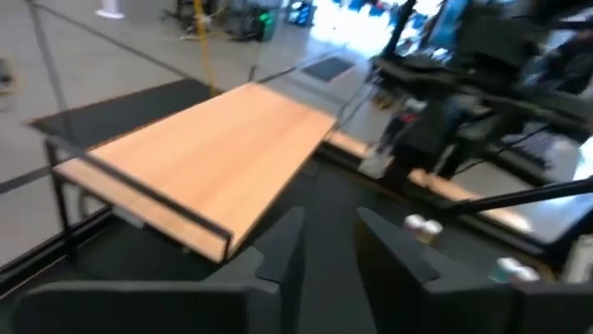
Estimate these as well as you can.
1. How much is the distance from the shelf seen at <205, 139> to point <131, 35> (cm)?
376.5 centimetres
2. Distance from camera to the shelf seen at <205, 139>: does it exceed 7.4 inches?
Yes
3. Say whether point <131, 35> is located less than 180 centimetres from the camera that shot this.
No
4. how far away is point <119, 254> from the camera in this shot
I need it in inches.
15.7 inches
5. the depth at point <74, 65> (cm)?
254.3 centimetres
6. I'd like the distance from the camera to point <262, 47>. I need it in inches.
172.1 inches
